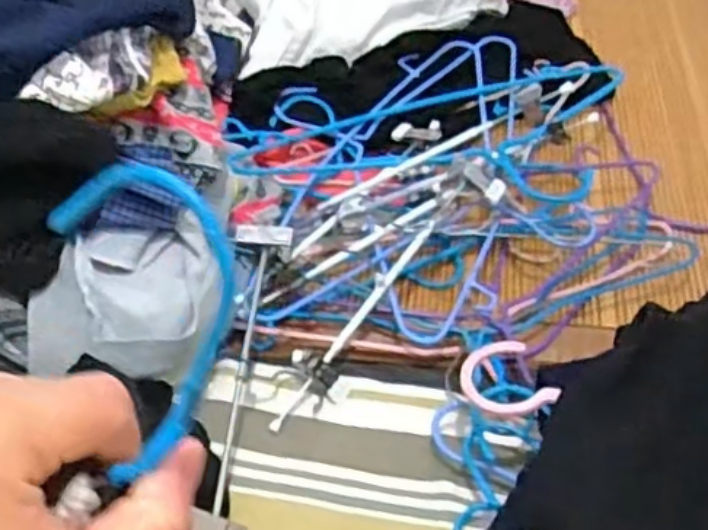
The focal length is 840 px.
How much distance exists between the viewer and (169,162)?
2.245 feet

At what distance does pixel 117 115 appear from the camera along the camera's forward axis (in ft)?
2.153

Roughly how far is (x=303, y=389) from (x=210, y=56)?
0.372 metres

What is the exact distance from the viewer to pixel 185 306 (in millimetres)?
665

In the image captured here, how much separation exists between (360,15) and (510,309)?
0.400m

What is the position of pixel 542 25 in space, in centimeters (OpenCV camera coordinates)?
(23.5, -30.2, 109.8)

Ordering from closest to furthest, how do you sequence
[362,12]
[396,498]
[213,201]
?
[396,498], [213,201], [362,12]

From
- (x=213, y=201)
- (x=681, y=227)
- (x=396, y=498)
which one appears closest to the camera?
(x=396, y=498)

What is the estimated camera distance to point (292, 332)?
2.379 ft

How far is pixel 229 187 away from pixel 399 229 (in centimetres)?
15.6

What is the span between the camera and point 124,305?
641mm

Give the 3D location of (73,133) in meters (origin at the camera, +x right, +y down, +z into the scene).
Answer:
(-0.213, -0.100, 0.622)

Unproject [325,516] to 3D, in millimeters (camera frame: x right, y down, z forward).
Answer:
(-21, 182, 605)

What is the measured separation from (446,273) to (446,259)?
0.041 feet

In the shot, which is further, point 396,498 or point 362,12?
point 362,12

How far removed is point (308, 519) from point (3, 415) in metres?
0.435

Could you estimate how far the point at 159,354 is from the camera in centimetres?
64.7

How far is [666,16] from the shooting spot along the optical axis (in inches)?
46.06

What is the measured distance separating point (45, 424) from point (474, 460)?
449 mm

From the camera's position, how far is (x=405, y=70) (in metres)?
0.935

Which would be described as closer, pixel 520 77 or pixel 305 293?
pixel 305 293

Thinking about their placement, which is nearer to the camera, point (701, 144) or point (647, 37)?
point (701, 144)

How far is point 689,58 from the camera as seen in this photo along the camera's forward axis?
109.5 cm
